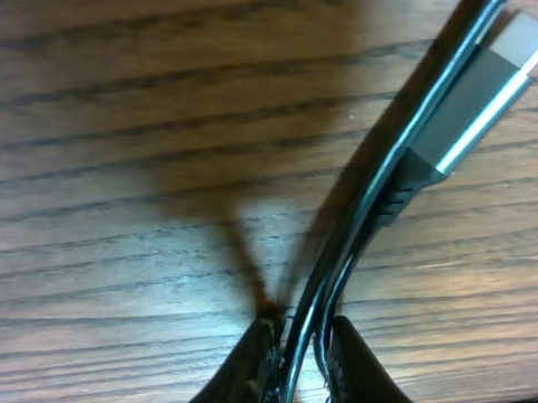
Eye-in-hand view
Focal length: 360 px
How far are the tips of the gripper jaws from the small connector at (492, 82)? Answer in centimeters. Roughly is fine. 7
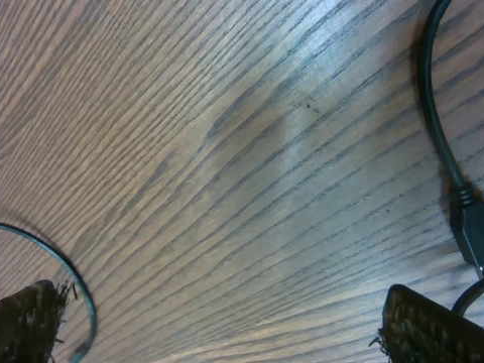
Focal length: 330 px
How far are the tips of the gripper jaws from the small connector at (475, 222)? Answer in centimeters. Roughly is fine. 11
